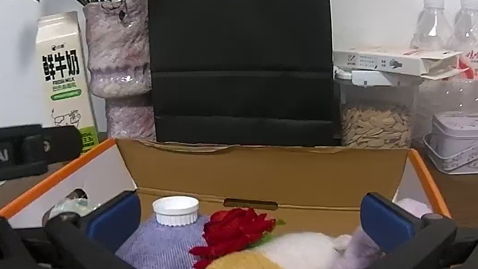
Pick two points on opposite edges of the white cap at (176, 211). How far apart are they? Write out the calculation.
Actual size ≈ 4.0 cm
Edge pixels: (153, 211), (198, 211)
Size in the image = 198 - 153 = 45 px
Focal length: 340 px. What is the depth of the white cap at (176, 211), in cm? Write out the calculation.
Depth = focal length · actual size / size in the image = 340 · 4.0 / 45 = 30.2 cm
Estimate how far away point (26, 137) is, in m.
0.11
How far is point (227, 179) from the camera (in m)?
0.36
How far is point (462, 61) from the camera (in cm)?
42.1
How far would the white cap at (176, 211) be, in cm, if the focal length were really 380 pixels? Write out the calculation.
Depth = focal length · actual size / size in the image = 380 · 4.0 / 45 = 33.8 cm
